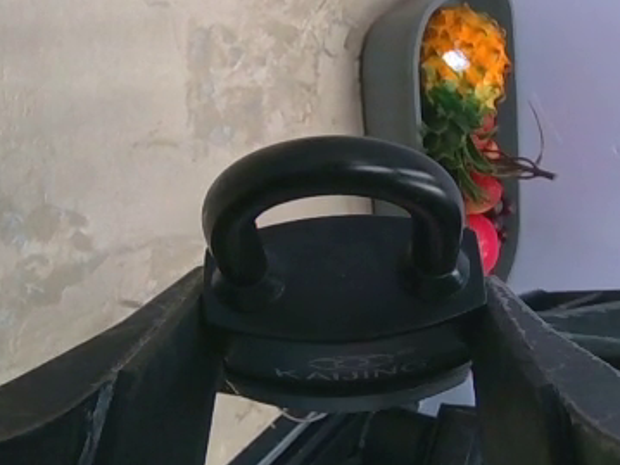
Input: Depth to the black padlock, please. Measure in millimeters.
Output: about 116 millimeters
Input: Would a 75 millimeters slot accommodate the black padlock widthwise? Return a boolean.
Output: true
